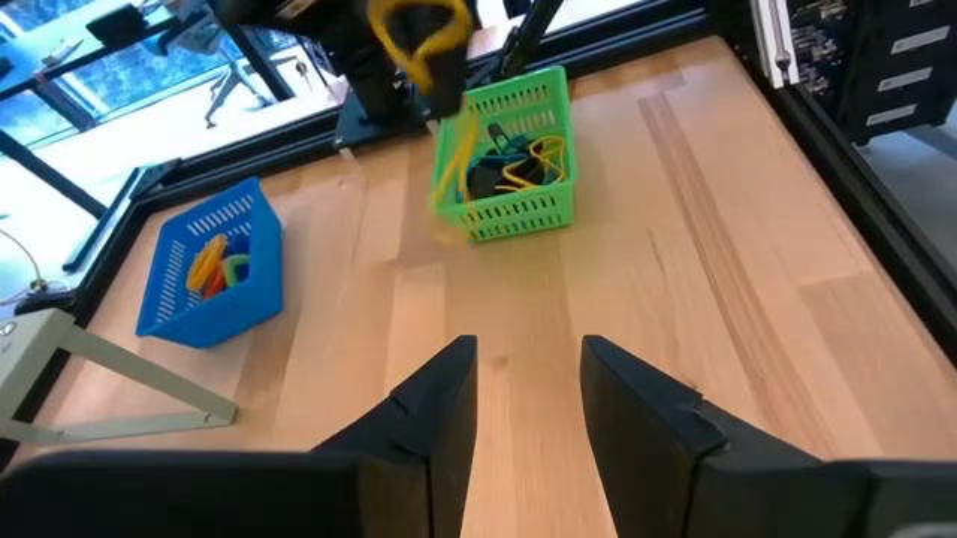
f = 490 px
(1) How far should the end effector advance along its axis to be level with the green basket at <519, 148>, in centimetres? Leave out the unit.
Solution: 34.3
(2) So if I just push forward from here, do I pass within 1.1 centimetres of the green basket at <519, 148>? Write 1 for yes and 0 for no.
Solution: 0
